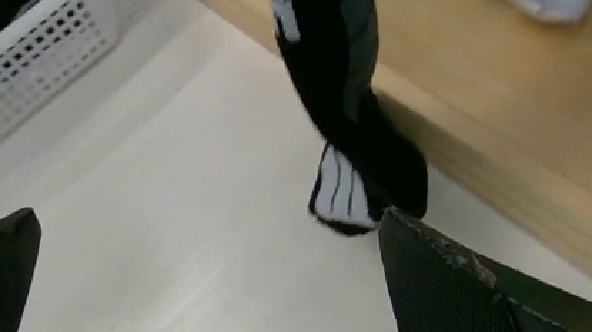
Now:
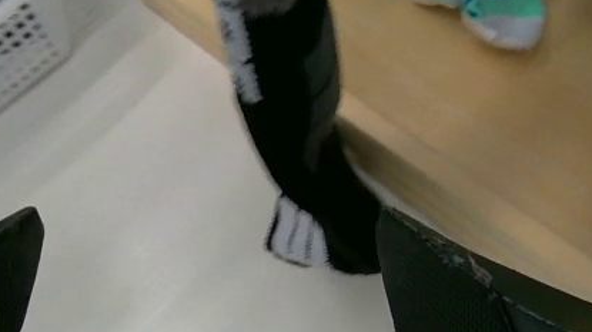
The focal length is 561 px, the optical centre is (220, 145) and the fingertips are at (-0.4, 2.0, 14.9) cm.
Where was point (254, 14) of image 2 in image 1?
out of view
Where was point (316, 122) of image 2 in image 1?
[354, 69]
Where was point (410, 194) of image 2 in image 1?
[454, 168]
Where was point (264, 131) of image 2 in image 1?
[304, 72]
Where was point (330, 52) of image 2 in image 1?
out of view
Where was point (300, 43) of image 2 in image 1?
out of view
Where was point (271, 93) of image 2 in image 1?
[310, 33]
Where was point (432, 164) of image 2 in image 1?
[478, 137]
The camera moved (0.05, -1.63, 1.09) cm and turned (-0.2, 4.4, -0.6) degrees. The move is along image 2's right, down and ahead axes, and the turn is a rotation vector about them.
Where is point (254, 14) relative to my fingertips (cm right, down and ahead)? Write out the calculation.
Match in image 1: out of view, so can't triangulate
Estimated depth ≈ 15.6 cm
Right of the camera = (x − centre x) × depth ÷ focal length = (254 − 220) × 15.6 ÷ 561 = 0.9 cm
Down from the camera = (y − centre y) × depth ÷ focal length = (14 − 145) × 15.6 ÷ 561 = -3.6 cm
Offset = (right, down, depth) − fingertips = (0.9, -3.6, 15.6) − (-0.4, 2.0, 14.9) = (1.3, -5.6, 0.7) cm
Would the fingertips close on that exact spot? no
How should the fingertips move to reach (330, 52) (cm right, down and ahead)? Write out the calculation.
Match in image 1: out of view, so can't triangulate
Estimated depth ≈ 19.5 cm
Right of the camera = (x − centre x) × depth ÷ focal length = (330 − 220) × 19.5 ÷ 561 = 3.8 cm
Down from the camera = (y − centre y) × depth ÷ focal length = (52 − 145) × 19.5 ÷ 561 = -3.2 cm
Offset = (right, down, depth) − fingertips = (3.8, -3.2, 19.5) − (-0.4, 2.0, 14.9) = (4.2, -5.2, 4.6) cm
Would the fingertips close on that exact spot? no
